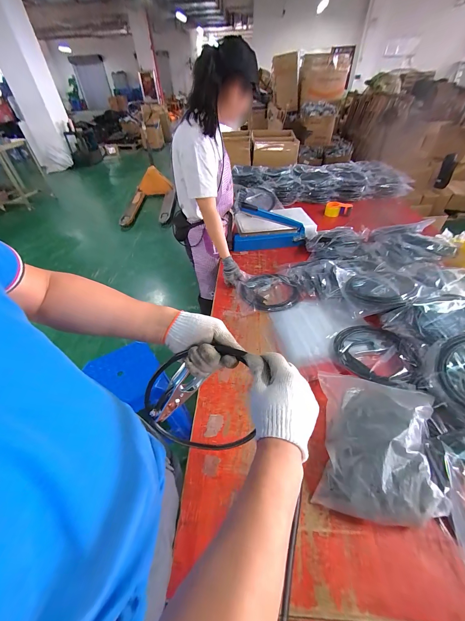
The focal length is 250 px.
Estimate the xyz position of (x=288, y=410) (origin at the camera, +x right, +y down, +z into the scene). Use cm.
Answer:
(7.1, 12.8, 31.3)

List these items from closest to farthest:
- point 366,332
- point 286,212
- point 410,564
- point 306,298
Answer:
point 410,564 → point 366,332 → point 306,298 → point 286,212

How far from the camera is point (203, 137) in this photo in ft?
2.945

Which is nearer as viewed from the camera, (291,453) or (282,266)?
(291,453)

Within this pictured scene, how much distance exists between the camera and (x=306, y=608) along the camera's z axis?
43.8 cm

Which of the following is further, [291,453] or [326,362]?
[326,362]

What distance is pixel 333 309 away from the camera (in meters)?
0.959

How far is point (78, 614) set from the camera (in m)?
0.229

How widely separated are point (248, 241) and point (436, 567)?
4.070 feet

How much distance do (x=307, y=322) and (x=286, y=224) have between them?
616mm

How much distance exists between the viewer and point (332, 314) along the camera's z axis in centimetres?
94.5

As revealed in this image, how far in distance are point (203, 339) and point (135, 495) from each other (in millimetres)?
230

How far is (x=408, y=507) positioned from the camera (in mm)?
483

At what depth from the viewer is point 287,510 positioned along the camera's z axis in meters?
0.251

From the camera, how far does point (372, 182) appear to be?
1.746m

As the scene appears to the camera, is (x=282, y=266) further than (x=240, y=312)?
Yes

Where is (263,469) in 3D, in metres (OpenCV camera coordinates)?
(0.034, 0.178, 0.275)

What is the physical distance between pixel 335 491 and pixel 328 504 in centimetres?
3.1

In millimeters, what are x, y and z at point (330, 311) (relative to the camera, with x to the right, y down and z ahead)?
(382, 6, 957)

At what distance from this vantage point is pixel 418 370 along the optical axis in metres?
0.708

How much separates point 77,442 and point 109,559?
15.1 cm

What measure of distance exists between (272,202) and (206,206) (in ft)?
2.439

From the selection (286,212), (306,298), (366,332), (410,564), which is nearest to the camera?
(410,564)
